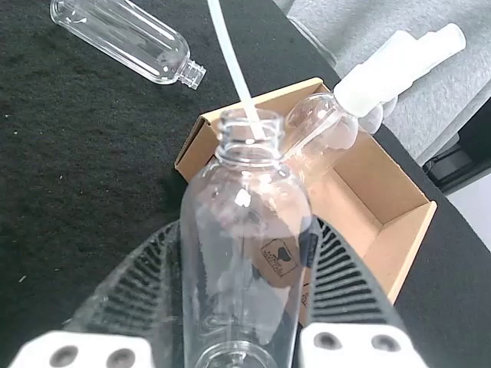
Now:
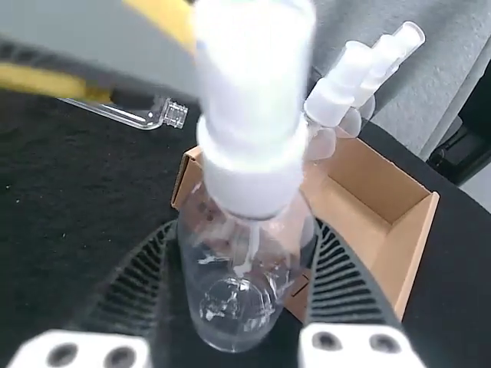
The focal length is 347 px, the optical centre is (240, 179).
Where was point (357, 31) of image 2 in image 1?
[382, 24]
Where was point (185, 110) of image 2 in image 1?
[203, 71]
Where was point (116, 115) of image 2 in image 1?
[129, 62]
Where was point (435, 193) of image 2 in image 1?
[433, 202]
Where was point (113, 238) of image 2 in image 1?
[111, 190]
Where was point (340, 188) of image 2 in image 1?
[340, 180]
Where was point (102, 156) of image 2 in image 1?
[109, 101]
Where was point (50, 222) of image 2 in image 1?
[47, 161]
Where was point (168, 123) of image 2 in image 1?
[183, 82]
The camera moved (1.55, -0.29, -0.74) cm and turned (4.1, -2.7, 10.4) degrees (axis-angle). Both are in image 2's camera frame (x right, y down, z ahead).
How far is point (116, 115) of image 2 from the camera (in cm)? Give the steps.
In image 1: (129, 62)
Lens distortion: small
With the camera's turn undone = (129, 62) rotated by (-4.1, 2.7, -10.4) degrees = (132, 110)
Parallax in x = 132 − 116 = 16 px
Pixels from centre = 132 − 240 = -108 px
Depth = (focal length × move right − pixels from centre × move ahead) / parallax = (347 × 1.55 − (-108) × (-0.74)) / 16 = (537.85 − 79.92) / 16 = 457.93 / 16 = 28.6 cm
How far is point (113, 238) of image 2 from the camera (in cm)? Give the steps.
In image 1: (111, 190)
Lens distortion: small
With the camera's turn undone = (111, 190) rotated by (-4.1, 2.7, -10.4) degrees = (135, 236)
Parallax in x = 135 − 113 = 22 px
Pixels from centre = 135 − 240 = -105 px
Depth = (focal length × move right − pixels from centre × move ahead) / parallax = (347 × 1.55 − (-105) × (-0.74)) / 22 = (537.85 − 77.7) / 22 = 460.15 / 22 = 20.9 cm
